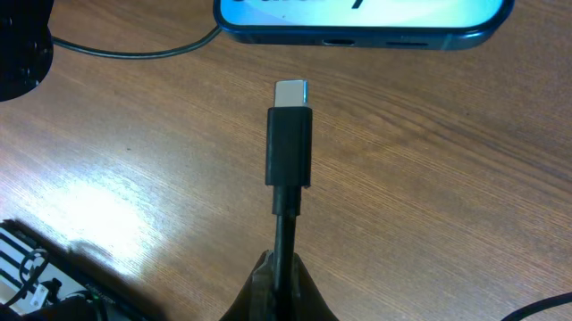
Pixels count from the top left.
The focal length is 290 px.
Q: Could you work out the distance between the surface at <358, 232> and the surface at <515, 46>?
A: 25.3 cm
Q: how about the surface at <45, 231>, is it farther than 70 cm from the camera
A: no
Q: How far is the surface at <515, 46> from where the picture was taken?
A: 29.8 cm
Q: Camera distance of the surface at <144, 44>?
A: 39.9 cm
